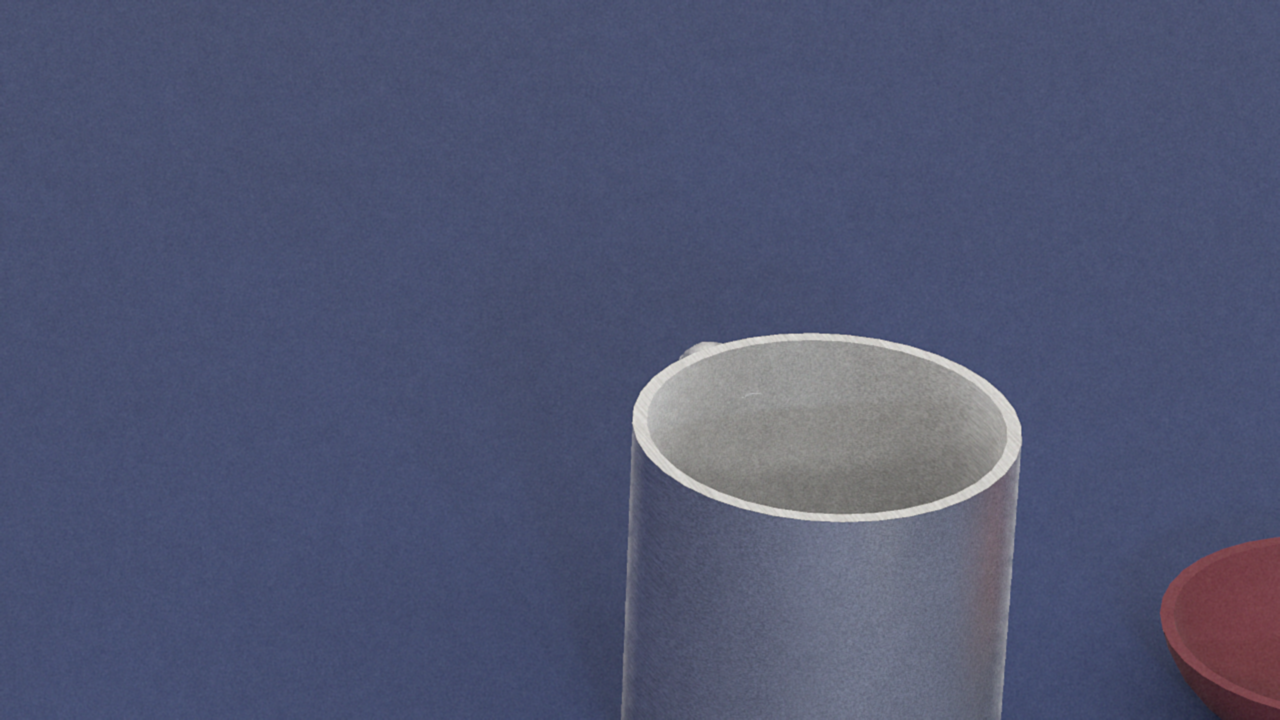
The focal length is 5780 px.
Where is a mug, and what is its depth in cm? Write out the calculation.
Position in the image: (816, 580)
Endpoints: (629, 523), (1013, 537)
Apparent span = sqrt((1013 - 629)^2 + (537 - 523)^2) = 384 px
Actual span ≈ 8.2 cm
Depth = focal length * actual span / apparent span = 5780 * 8.2 / 384 = 123.4 cm
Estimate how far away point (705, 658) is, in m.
1.222
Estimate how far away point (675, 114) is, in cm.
155.9
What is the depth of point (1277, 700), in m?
1.294
